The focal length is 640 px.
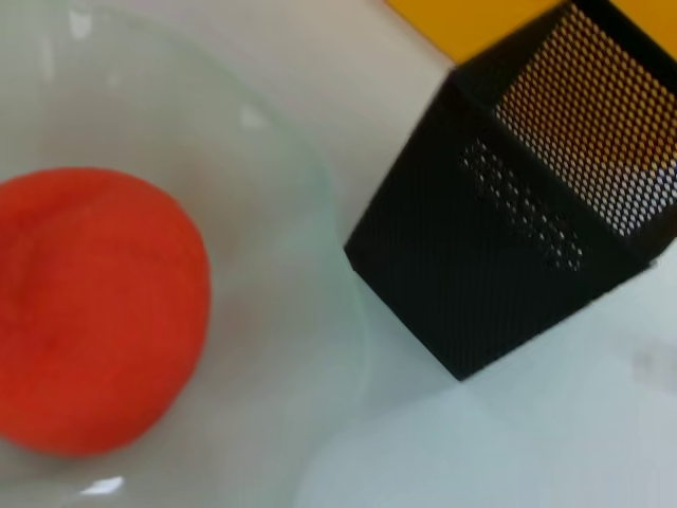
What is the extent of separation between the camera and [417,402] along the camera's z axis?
9.66 inches

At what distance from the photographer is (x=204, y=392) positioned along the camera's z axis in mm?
229

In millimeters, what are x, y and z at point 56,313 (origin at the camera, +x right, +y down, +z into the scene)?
(-72, 15, 171)

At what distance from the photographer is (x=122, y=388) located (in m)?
0.18

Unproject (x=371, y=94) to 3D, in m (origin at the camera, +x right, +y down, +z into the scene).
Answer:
(0.019, -0.077, 0.308)

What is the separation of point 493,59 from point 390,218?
0.06m

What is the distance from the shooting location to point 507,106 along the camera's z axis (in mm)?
245

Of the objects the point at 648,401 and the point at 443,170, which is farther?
the point at 648,401

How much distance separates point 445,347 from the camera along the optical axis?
0.801ft

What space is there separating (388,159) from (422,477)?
0.14 m

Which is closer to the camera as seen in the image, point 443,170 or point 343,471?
point 443,170

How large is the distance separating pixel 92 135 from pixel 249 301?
92 mm

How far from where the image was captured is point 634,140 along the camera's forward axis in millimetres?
219

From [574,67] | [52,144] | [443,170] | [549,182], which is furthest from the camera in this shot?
[52,144]

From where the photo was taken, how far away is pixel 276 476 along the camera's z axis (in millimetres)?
222

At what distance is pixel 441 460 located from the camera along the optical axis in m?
0.24

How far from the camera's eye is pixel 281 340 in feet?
0.80

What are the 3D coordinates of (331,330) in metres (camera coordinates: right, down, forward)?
(0.000, 0.029, 0.250)

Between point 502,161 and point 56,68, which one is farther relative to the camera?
point 56,68

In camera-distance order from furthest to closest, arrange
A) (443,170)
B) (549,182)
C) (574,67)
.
(574,67) > (443,170) > (549,182)

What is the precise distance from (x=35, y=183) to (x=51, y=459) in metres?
0.09

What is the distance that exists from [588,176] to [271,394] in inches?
5.52

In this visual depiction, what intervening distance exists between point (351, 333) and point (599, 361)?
107 millimetres
